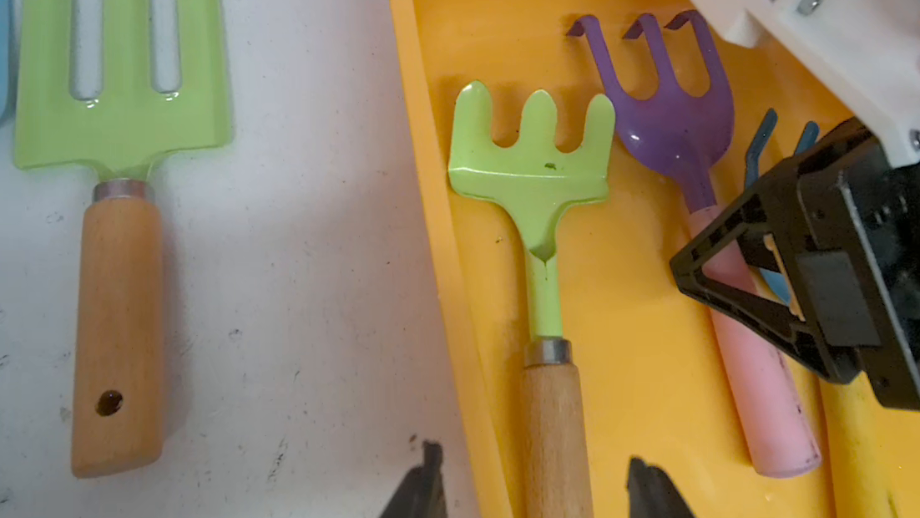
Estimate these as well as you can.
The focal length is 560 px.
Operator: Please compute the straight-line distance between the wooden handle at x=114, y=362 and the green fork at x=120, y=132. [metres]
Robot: I get 0.088 m.
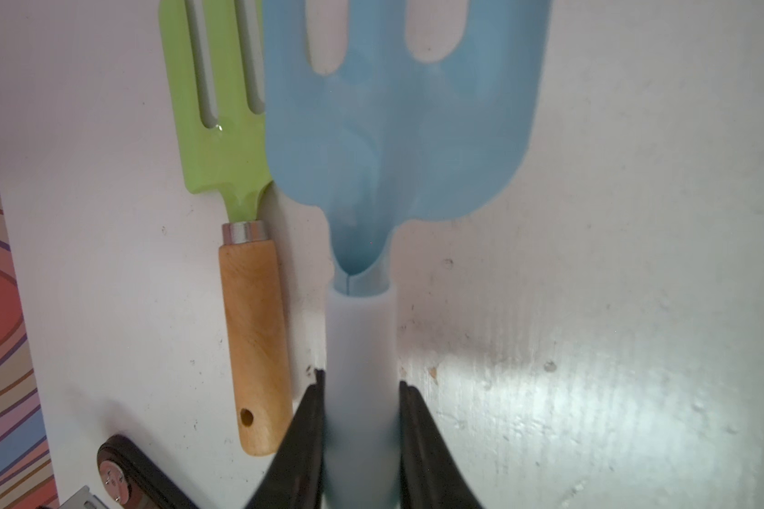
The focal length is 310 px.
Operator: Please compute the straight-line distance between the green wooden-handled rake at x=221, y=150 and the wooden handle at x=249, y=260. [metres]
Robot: I get 0.049 m.
